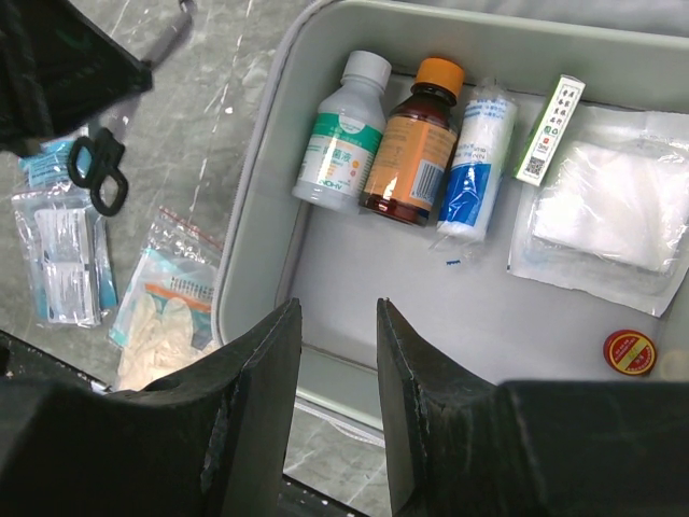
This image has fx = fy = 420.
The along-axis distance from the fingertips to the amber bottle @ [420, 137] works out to 13 centimeters.
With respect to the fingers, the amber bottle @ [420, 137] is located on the right.
